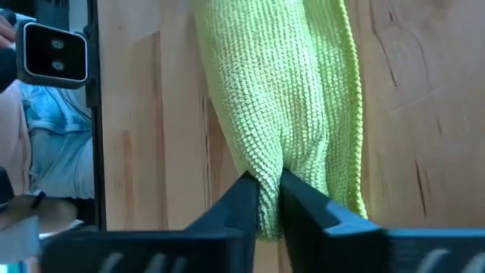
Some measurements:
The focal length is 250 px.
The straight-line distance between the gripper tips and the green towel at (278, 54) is five centimetres.
